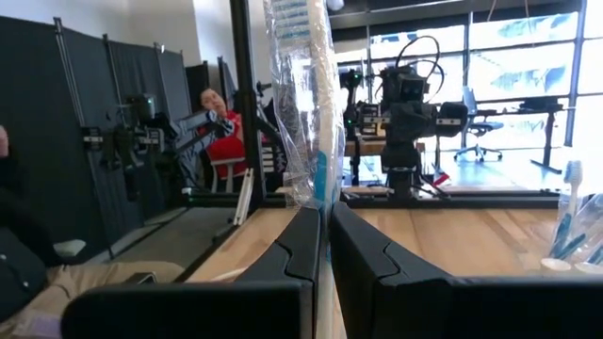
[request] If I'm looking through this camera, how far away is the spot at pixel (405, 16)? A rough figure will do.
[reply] Approximately 4.16 m
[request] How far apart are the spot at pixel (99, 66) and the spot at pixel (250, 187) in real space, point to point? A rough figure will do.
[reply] Approximately 2.34 m
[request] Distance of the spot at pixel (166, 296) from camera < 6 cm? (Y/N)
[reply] Y
